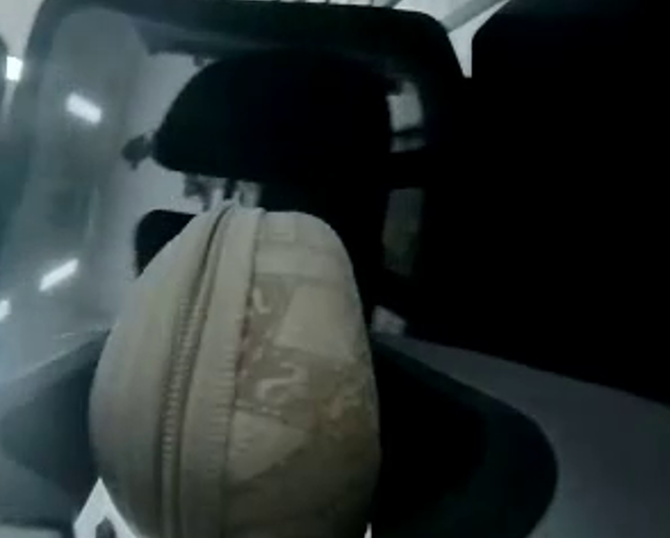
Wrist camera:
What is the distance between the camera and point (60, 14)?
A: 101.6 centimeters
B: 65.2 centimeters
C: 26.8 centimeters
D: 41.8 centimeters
C: 26.8 centimeters

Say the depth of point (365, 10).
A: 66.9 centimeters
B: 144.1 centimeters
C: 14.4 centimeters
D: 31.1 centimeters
D: 31.1 centimeters

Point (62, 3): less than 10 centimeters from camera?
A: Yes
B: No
B: No

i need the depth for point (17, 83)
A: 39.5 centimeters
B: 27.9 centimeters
B: 27.9 centimeters

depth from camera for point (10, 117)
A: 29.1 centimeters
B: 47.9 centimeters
A: 29.1 centimeters

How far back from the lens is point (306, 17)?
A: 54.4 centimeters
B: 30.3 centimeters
B: 30.3 centimeters

